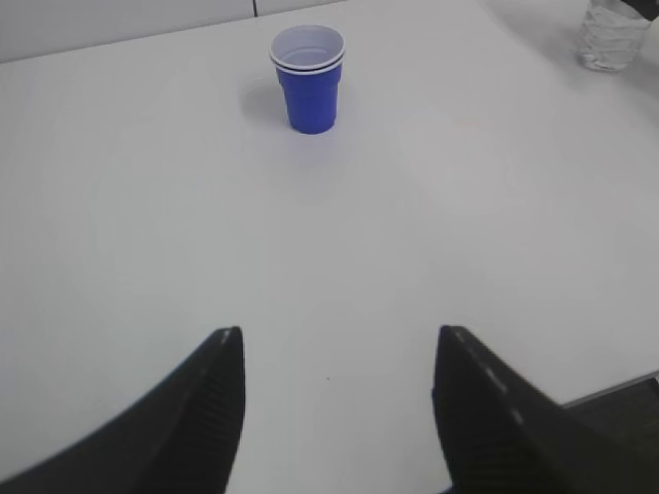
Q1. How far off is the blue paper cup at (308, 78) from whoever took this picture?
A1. 18.4 in.

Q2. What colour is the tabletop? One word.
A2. White

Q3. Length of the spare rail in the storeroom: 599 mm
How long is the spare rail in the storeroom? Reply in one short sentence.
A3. The spare rail is 599 mm long.

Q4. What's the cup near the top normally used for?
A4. Holding drinks

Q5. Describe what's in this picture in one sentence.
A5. A blue cup stands on a white table, with a clear glass-like object at the top right and two dark gripper fingers in the foreground.

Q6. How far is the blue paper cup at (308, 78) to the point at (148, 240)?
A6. 8.0 in.

